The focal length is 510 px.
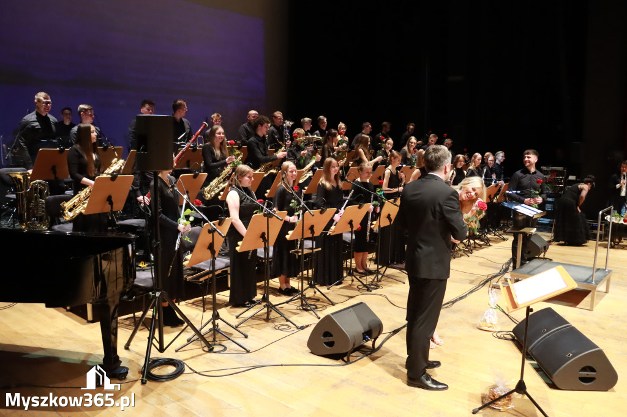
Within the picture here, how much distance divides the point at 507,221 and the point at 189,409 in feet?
32.7

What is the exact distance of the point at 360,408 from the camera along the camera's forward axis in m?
3.87

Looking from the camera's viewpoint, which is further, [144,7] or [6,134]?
[144,7]

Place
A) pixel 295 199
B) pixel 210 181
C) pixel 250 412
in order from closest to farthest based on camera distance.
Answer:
pixel 250 412, pixel 295 199, pixel 210 181

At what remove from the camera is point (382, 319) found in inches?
229

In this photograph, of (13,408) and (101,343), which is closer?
(13,408)

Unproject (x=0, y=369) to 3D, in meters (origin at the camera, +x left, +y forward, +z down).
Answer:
(2.68, 4.42, 1.38)

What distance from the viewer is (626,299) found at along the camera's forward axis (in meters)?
6.70

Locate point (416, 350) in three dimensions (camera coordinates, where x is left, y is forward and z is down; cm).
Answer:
(-82, 411, 113)

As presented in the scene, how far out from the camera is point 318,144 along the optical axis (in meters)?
10.9

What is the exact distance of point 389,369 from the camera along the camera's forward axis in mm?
4547

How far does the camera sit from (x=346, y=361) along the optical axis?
468 cm

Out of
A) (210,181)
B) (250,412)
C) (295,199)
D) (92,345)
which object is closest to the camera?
(250,412)

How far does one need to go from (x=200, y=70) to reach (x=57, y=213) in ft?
19.0

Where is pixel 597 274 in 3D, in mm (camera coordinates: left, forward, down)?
(-3750, 6789, 876)

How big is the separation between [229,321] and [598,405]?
354 centimetres

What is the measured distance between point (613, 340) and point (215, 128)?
19.9ft

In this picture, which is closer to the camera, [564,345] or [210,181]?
[564,345]

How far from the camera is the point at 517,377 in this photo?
447 centimetres

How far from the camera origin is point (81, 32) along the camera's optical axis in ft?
31.2

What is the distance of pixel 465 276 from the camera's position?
775 cm

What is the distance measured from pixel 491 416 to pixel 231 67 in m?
10.3

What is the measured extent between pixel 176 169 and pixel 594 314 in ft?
19.3
